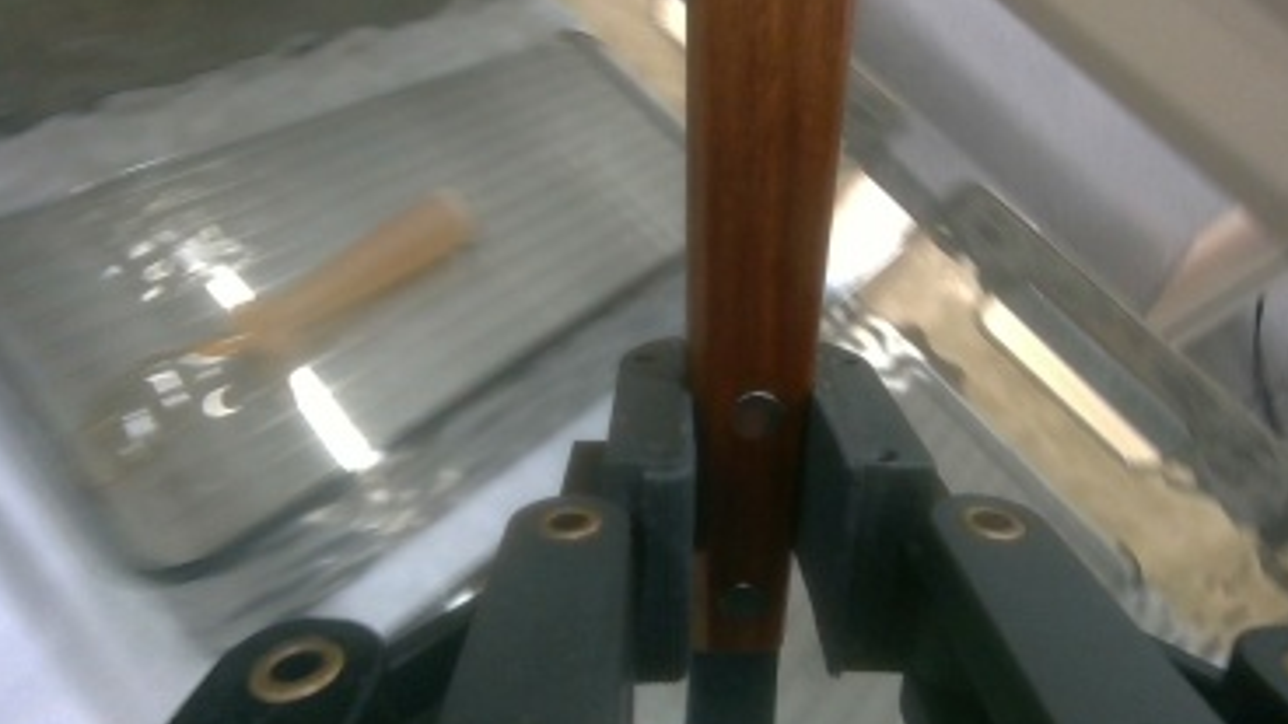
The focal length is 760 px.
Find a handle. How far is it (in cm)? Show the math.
Location: (428, 232)
Opposite edges: (220, 355), (462, 214)
Size in pixels = √((462 − 220)² + (355 − 214)²) = 280 px
True size ≈ 8.4 cm
Distance from the camera = focal length × true size ÷ size in pixels = 760 × 8.4 ÷ 280 = 22.8 cm
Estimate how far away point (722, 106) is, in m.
0.068
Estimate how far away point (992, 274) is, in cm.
28.0
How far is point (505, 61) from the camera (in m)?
0.327
